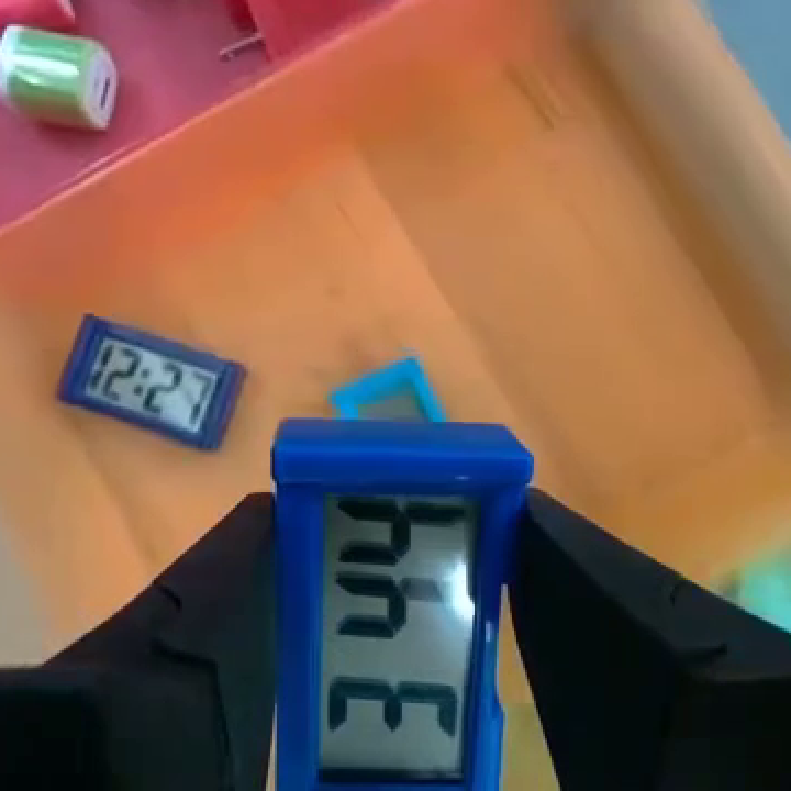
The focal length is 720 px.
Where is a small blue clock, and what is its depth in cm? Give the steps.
Pixel: (143, 381)
Opposite edges: (72, 355), (232, 410)
Size in pixels = √((232 - 72)² + (410 - 355)²) = 169 px
Actual size ≈ 6.3 cm
Depth = focal length × actual size / size in pixels = 720 × 6.3 / 169 = 26.8 cm
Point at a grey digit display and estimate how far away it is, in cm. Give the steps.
Pixel: (398, 539)
Opposite edges: (321, 635), (470, 639)
Size in pixels = √((470 - 321)² + (639 - 635)²) = 149 px
Actual size ≈ 2.0 cm
Depth = focal length × actual size / size in pixels = 720 × 2.0 / 149 = 9.7 cm
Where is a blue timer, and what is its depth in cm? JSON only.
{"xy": [398, 493], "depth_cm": 9.1}
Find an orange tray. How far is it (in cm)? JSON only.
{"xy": [506, 196], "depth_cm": 27.0}
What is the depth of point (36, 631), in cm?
27.2
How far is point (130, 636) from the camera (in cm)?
6.3
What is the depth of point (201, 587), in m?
0.073
